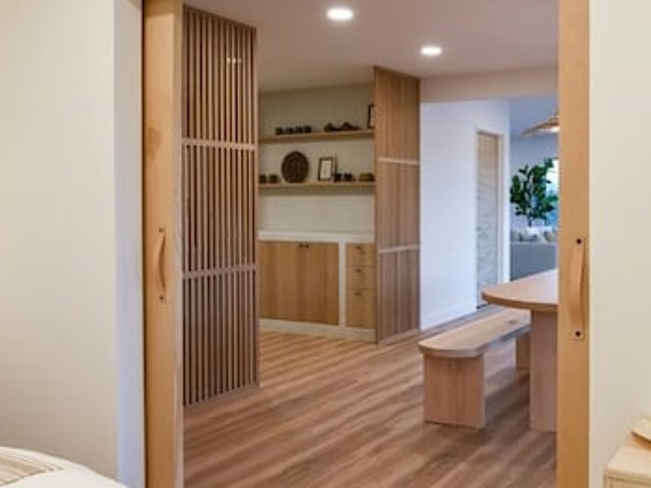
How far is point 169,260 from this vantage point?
108 inches

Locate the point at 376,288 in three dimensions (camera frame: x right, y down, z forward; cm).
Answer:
(49, 41, 628)

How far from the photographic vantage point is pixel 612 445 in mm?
1664

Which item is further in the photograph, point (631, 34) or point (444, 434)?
point (444, 434)

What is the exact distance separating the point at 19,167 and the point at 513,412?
3.03 meters

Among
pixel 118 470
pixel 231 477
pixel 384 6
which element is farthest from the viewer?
pixel 384 6

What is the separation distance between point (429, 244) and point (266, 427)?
3.37 m

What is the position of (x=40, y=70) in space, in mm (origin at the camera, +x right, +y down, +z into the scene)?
(-1125, -702, 2909)

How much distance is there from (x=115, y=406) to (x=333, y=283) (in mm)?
3998

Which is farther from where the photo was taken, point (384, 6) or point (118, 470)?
point (384, 6)

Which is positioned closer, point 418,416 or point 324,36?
point 418,416

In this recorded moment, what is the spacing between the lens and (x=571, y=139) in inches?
70.0

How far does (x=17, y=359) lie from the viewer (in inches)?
122

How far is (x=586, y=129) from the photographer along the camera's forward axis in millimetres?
1745

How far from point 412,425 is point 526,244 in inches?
225

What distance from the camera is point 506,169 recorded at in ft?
28.4

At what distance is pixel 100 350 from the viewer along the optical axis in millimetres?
2763

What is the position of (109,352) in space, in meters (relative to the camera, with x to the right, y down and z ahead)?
(-0.79, 0.40, 2.73)

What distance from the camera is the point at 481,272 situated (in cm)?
826

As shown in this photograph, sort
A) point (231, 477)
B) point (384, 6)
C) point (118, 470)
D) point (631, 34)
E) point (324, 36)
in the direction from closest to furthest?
point (631, 34) < point (118, 470) < point (231, 477) < point (384, 6) < point (324, 36)

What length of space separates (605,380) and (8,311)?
2.49 metres

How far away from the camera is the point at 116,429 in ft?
8.97

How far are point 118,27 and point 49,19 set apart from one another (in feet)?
1.26
